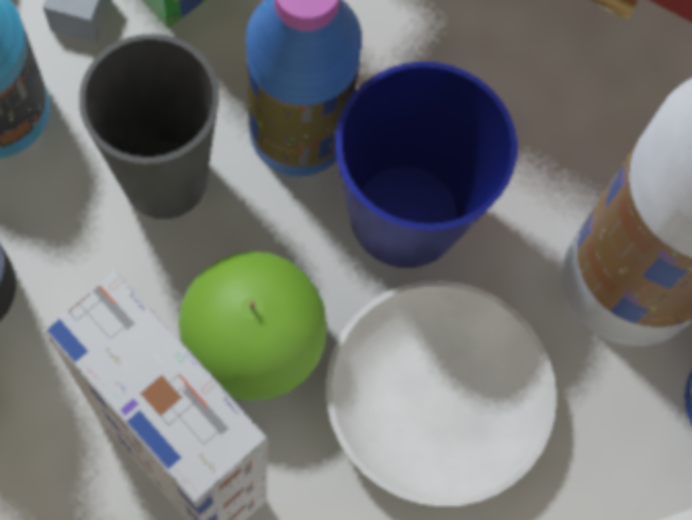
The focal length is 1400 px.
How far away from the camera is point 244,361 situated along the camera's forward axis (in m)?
0.685

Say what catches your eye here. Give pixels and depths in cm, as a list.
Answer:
- bottle (301, 68): 66.2 cm
- cup (422, 160): 77.6 cm
- box (164, 408): 55.4 cm

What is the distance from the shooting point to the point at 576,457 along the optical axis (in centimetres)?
74.5

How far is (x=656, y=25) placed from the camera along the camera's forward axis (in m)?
0.822

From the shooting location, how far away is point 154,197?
0.724 meters

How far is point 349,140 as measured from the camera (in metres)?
0.704

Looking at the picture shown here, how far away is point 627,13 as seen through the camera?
67.6 centimetres

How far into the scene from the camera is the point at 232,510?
653 millimetres
